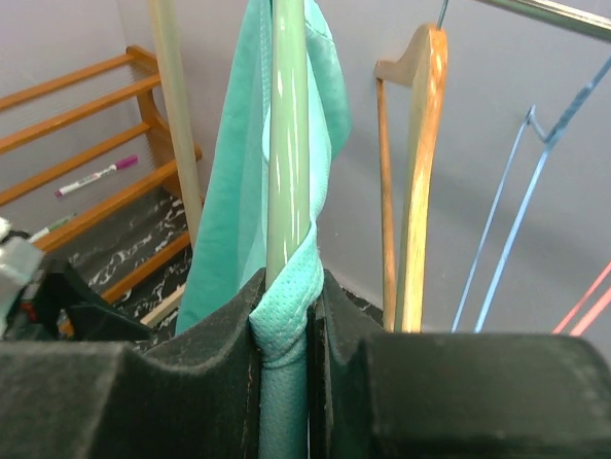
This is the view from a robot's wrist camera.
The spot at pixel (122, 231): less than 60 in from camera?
Yes.
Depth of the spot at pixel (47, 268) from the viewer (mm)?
381 mm.
